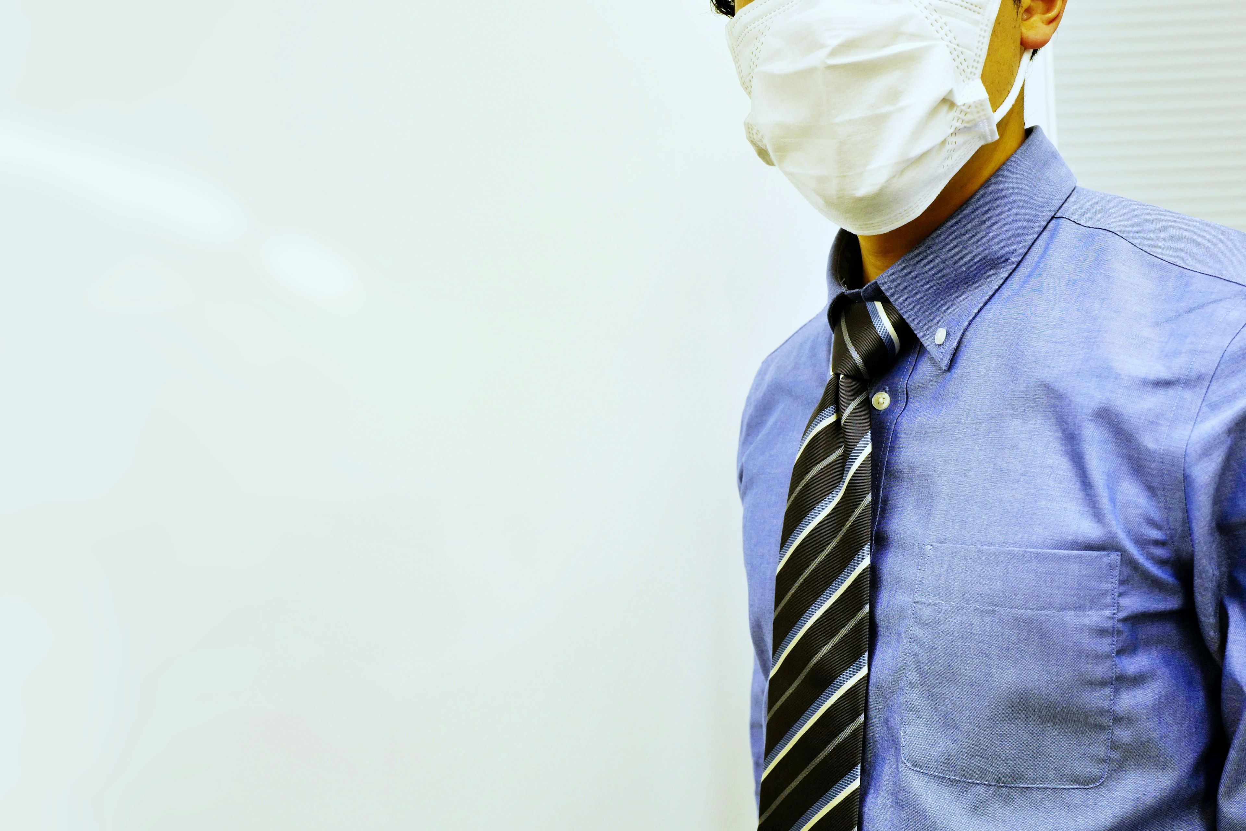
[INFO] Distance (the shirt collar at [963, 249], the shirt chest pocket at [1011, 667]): 0.210 m
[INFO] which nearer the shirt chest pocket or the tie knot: the shirt chest pocket
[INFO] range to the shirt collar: 0.562 m
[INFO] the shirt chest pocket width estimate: 0.108 m
